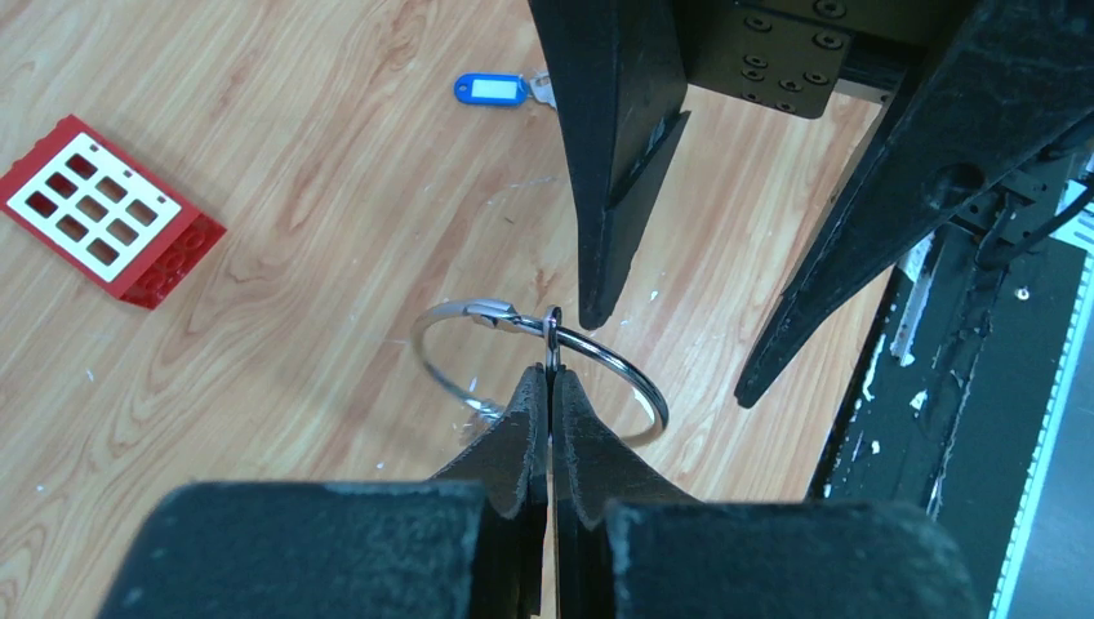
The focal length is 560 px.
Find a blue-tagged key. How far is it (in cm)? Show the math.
Location: (494, 88)
Edge pixels: (453, 88), (529, 91)
Apparent size = √((529 − 453)² + (91 − 88)²) = 76 px
True size ≈ 5.0 cm
Depth = focal length × true size / apparent size = 560 × 5.0 / 76 = 36.8 cm
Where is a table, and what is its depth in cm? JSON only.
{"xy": [258, 388], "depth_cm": 32.4}
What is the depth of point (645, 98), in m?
0.126
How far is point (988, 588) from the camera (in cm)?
33.4
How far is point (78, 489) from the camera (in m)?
0.306
